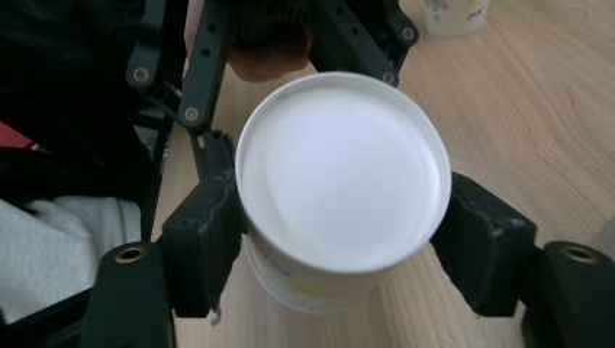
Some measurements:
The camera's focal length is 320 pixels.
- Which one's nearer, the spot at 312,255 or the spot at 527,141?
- the spot at 312,255
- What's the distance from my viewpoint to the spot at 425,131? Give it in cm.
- 8.7 centimetres
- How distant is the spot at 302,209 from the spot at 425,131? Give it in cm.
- 4.1 centimetres
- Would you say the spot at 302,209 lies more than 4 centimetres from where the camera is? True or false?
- true
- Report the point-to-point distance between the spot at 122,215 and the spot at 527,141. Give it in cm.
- 38.3 centimetres
